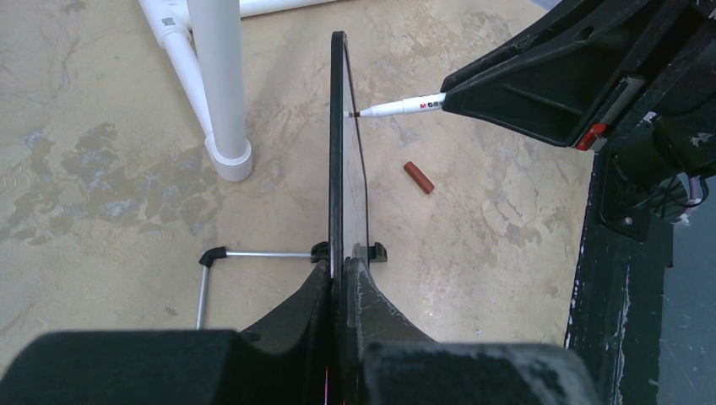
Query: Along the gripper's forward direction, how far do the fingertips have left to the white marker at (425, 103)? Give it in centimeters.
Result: 11.9
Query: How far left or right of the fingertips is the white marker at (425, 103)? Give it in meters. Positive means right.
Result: 0.048
